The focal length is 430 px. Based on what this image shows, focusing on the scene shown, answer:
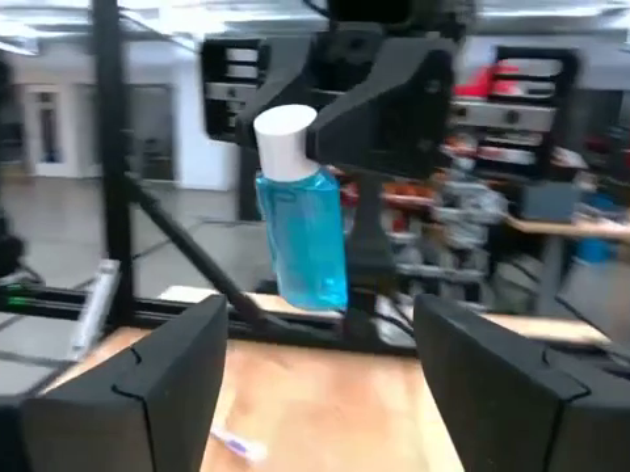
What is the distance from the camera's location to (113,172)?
58.0 centimetres

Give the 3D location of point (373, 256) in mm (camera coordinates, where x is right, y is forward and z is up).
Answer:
(74, 560, -27)

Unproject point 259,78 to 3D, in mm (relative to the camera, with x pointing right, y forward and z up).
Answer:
(-28, 211, 79)

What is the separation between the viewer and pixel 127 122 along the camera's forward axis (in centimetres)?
57.4

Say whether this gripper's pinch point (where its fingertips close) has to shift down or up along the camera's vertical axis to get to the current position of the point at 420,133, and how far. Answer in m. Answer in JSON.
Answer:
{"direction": "up", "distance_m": 0.063}

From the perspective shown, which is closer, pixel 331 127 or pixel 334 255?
pixel 331 127

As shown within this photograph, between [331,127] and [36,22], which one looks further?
[36,22]

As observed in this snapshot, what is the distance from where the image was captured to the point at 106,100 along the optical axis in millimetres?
564

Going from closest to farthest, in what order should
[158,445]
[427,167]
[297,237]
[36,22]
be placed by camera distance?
[158,445] < [297,237] < [427,167] < [36,22]

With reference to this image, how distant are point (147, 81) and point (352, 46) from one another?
513.0 centimetres

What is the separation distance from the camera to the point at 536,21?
4249mm

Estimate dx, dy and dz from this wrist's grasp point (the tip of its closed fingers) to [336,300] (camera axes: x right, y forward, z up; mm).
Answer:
(8, 77, -9)

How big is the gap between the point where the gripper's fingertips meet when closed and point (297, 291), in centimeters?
7.4

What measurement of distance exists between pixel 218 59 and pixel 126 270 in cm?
47.5

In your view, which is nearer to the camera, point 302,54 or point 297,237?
point 297,237

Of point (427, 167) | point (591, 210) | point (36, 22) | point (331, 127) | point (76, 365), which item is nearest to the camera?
point (331, 127)

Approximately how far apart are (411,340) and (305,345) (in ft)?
0.483

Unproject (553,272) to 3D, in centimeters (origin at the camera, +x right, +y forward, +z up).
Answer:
(127.9, 239.5, -19.6)

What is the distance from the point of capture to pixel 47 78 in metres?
4.466

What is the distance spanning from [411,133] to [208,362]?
0.138 metres

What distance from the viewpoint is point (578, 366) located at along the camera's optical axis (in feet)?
0.232

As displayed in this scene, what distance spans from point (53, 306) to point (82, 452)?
738 mm

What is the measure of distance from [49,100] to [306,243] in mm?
5511

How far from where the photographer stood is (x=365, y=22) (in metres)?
0.222

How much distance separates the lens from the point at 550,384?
0.064 metres

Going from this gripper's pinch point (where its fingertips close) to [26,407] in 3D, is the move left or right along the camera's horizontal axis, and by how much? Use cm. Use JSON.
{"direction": "left", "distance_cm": 2.5}

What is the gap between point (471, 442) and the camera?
82mm
